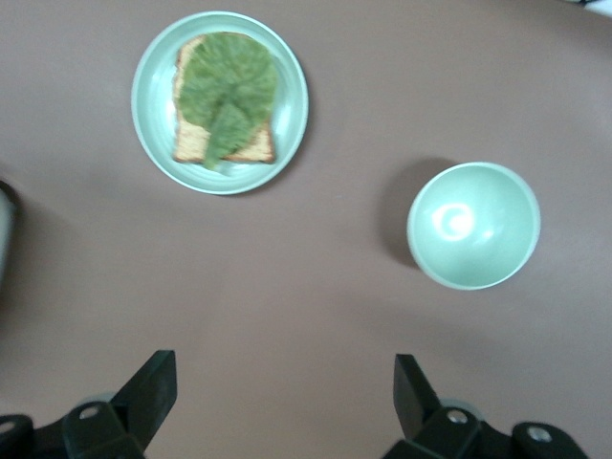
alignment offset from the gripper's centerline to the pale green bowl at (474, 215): right: 20.2cm; up: 6.0cm
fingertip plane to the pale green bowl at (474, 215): 27.0cm
